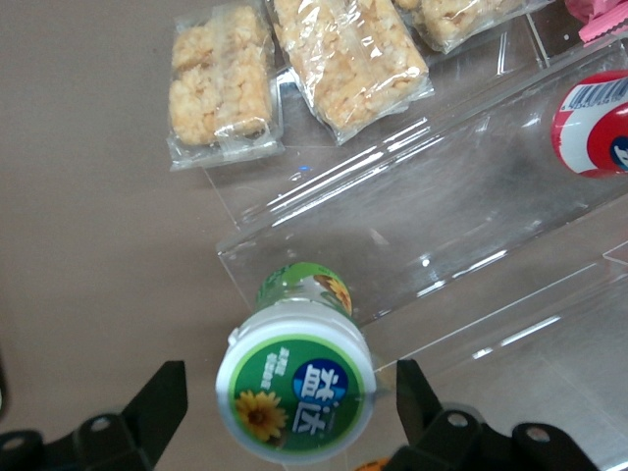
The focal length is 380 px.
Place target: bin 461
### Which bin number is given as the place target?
Bin 461

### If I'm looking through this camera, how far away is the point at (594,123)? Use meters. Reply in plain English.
Its depth is about 0.163 metres.

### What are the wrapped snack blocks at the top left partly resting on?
A clear plastic tray

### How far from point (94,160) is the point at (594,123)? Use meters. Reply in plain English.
0.312 metres or so.

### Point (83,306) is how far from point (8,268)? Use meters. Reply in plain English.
That's roughly 0.065 metres.

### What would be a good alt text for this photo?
A robot gripper approaches a small container with a green flower label, near clear plastic trays and wrapped snacks.

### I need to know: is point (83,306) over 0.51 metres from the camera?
no

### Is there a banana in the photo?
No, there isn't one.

